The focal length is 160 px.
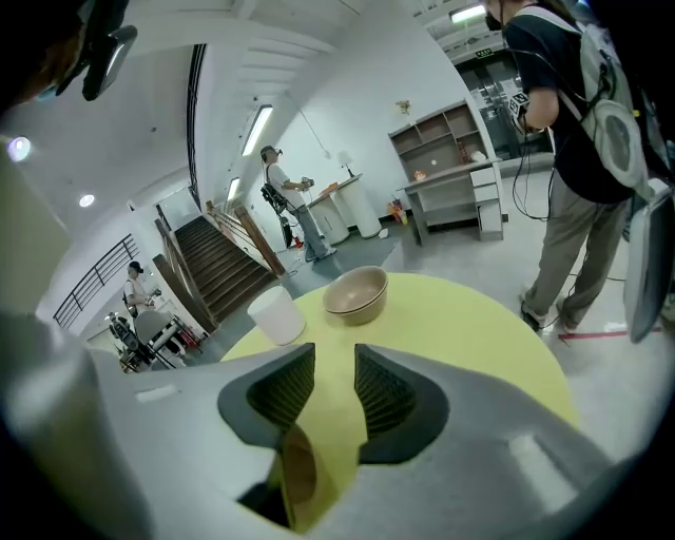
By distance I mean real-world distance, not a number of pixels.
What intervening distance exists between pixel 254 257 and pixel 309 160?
201.1 cm

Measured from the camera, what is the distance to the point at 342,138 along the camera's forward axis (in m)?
1.767

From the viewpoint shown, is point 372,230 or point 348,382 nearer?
point 348,382

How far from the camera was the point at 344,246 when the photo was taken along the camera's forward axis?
2.151 meters

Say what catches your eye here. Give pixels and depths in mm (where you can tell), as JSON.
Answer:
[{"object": "brown bowl", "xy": [300, 474]}, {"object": "tan bowl", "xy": [357, 292], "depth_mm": 307}, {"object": "white bowl", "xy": [276, 315], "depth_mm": 269}]

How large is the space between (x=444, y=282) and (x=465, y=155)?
1740 millimetres

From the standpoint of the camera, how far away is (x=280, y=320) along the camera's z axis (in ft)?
0.890

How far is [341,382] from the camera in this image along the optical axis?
6.96 inches

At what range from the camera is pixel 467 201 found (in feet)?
4.232

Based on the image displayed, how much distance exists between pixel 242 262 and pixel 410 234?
9.533 feet

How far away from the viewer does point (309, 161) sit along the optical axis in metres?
2.308

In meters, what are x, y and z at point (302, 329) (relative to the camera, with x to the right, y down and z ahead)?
(-0.066, 0.124, 0.301)

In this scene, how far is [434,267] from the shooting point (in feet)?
4.287

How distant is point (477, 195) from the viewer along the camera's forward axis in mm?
1020

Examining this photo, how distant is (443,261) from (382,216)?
111.4cm

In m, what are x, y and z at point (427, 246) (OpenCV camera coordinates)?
(1.029, -0.229, 1.629)

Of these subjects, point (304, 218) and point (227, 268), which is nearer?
point (304, 218)
